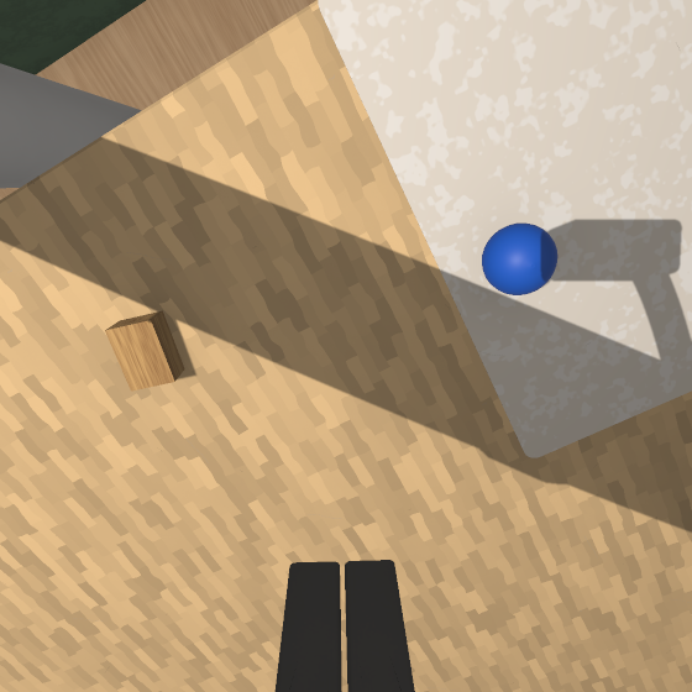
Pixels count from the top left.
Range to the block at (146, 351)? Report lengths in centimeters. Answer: Around 27.3 cm
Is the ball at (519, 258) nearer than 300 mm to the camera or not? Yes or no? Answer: Yes
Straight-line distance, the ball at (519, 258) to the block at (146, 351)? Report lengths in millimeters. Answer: Around 218 mm
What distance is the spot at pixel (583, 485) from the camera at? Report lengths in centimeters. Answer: Around 33.7 cm
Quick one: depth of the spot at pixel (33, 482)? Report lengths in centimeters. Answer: Around 32.7 cm
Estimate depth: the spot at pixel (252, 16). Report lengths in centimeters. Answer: Around 84.4 cm
